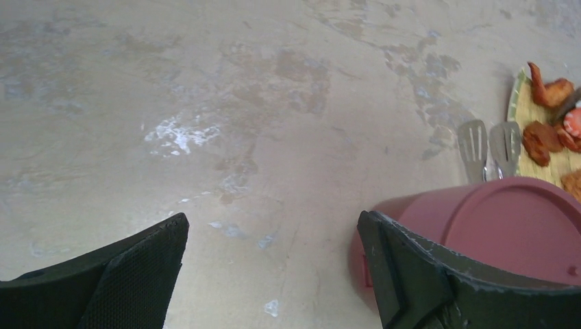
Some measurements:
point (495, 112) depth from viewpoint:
17 inches
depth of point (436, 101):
16 inches
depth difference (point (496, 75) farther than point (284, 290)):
5 inches
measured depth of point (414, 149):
15 inches
